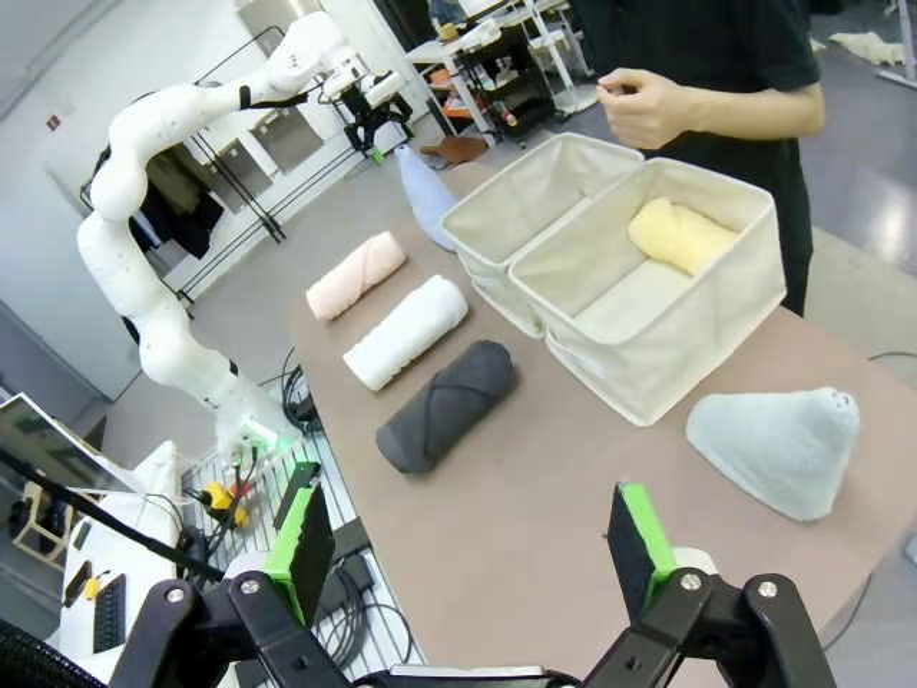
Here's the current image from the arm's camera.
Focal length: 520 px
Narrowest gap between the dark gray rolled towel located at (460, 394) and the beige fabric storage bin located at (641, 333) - 0.052 m
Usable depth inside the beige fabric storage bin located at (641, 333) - 0.139 m
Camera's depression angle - 39°
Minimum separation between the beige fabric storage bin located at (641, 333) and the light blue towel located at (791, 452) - 0.037 m
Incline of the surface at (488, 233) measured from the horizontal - 88°
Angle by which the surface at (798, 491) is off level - 89°
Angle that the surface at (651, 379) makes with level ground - 89°
